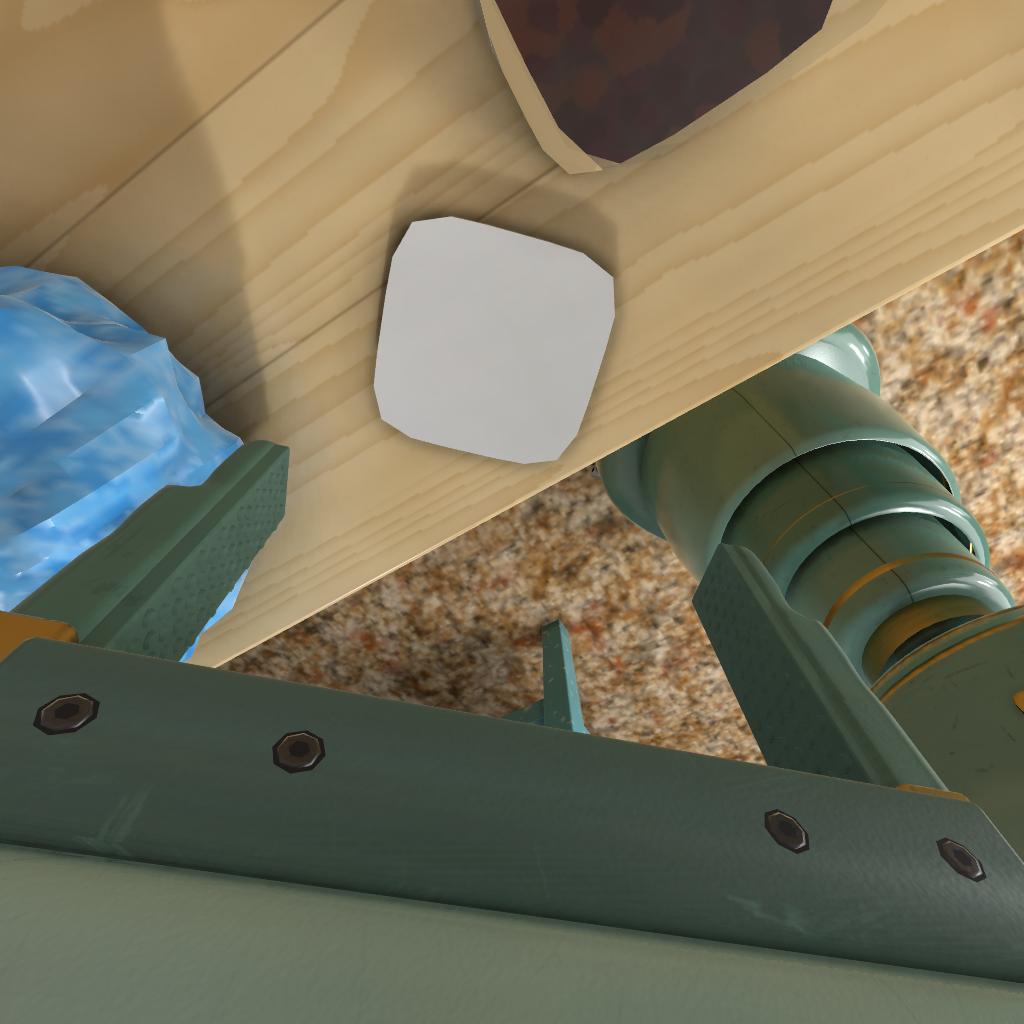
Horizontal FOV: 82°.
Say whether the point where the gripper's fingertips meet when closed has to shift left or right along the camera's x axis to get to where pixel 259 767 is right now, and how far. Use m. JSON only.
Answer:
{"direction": "left", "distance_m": 0.021}

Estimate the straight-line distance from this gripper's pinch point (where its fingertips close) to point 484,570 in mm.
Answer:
1231

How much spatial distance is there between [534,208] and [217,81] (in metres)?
0.139

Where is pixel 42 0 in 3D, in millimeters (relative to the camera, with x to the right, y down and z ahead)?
(-184, -200, 229)

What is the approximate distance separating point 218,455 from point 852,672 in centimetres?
25.0

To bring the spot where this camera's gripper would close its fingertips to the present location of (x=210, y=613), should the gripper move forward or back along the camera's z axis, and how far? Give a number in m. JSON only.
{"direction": "back", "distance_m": 0.042}

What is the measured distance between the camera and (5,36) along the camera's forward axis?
23.4 centimetres

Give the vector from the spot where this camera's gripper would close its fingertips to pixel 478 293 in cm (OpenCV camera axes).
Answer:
(-1.4, -10.5, 11.6)

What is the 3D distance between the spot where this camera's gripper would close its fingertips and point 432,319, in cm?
15.8

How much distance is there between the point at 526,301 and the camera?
27.1 cm

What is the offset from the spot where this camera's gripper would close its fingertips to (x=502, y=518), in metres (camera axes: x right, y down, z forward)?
(-0.019, 0.010, 1.159)

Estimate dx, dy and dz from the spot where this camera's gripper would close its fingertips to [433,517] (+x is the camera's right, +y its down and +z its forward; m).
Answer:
(-0.043, -0.001, 0.184)

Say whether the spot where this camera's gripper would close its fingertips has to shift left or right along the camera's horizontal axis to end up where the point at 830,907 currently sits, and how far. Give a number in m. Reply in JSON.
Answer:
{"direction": "right", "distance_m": 0.032}

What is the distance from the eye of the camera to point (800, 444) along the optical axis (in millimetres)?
669

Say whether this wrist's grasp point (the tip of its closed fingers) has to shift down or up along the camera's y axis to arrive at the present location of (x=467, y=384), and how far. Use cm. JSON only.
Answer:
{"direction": "up", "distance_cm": 6.7}

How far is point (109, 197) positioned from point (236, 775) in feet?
1.006

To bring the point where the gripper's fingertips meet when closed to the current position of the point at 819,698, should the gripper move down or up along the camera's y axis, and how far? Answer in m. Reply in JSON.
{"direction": "down", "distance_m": 0.029}

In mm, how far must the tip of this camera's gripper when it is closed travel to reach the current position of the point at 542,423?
155

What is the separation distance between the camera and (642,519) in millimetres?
1023

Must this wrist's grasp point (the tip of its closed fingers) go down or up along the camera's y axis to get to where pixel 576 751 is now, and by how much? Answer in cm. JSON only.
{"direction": "down", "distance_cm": 2.2}
